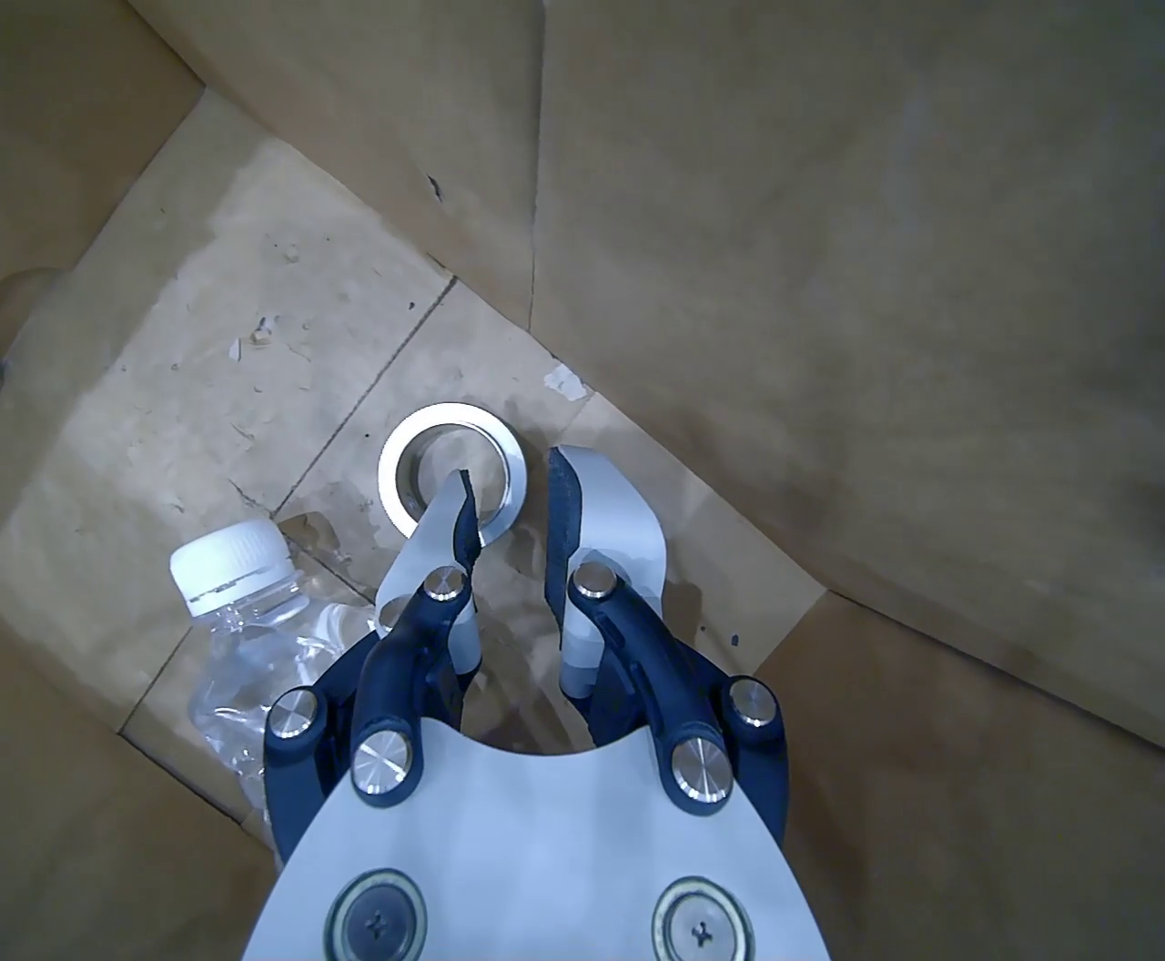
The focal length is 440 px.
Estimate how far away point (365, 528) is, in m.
0.159
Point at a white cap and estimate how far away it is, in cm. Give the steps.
Location: (244, 559)
Edges: (217, 532), (245, 596)
Size in the image = √((245 - 217)² + (596 - 532)²) = 70 px
Physical size ≈ 2.0 cm
Depth = focal length · physical size / size in the image = 440 · 2.0 / 70 = 12.6 cm
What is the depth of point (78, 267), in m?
0.147
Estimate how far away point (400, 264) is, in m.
0.153
